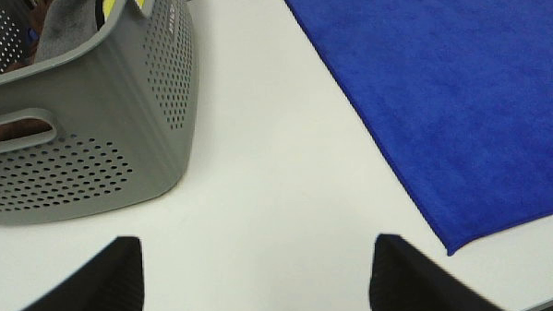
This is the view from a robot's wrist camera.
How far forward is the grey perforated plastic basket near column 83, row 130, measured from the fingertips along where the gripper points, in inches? 9.7 inches
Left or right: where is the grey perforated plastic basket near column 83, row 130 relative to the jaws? left
